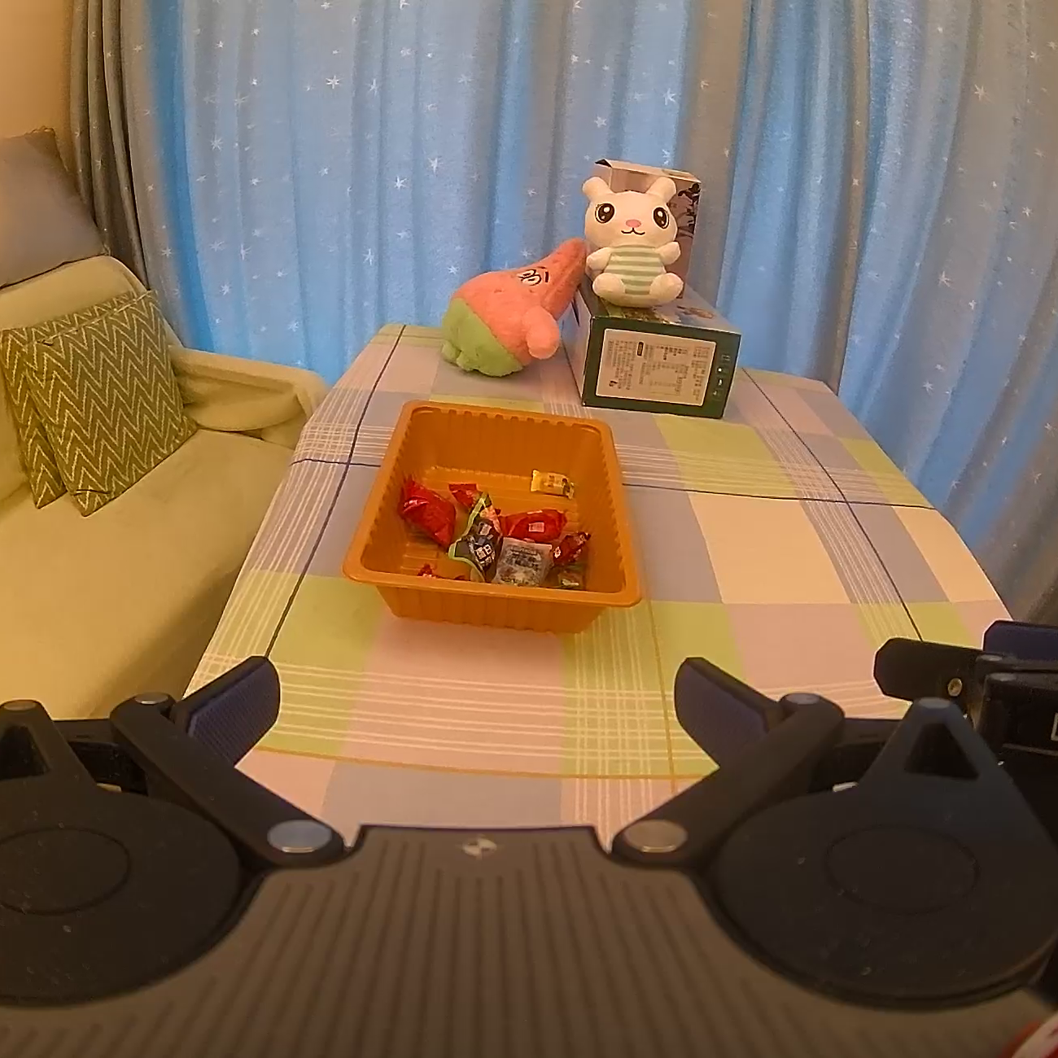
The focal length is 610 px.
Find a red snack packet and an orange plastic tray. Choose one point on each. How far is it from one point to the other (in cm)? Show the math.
Red snack packet: pixel (541, 526), depth ~ 54.2 cm
Orange plastic tray: pixel (442, 442), depth ~ 63.6 cm
Offset in the image plane ~ 12.8 cm
Depth offset = 63.6 - 54.2 = 9.4 cm
Straight-line distance = sqrt(offset in the image plane**2 + depth offset**2) = sqrt(12.8**2 + 9.4**2) = 15.9 cm
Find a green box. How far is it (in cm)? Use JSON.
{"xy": [667, 358], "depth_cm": 74.6}
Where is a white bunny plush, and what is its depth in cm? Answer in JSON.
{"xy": [631, 225], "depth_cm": 69.5}
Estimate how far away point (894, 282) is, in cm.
86.3
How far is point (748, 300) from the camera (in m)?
1.017
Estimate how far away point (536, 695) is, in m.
0.425
